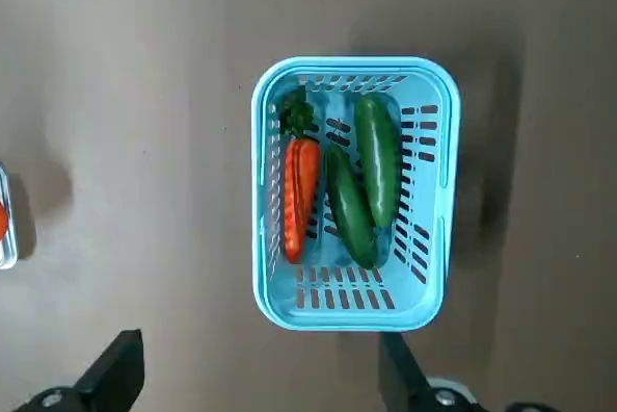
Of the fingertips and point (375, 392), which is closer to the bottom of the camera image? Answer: Point (375, 392) is nearer the bottom of the camera image than the fingertips.
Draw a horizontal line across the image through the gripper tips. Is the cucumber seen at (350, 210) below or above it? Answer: The cucumber seen at (350, 210) appears above the gripper tips in the image.
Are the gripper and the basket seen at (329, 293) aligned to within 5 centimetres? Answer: no
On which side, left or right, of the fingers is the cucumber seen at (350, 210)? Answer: The cucumber seen at (350, 210)? right.
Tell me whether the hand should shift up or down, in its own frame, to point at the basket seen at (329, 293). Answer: You'd move down.
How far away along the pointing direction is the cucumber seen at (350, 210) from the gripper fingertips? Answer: 34 centimetres along the approach axis.
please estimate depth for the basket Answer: Approximately 48 centimetres.
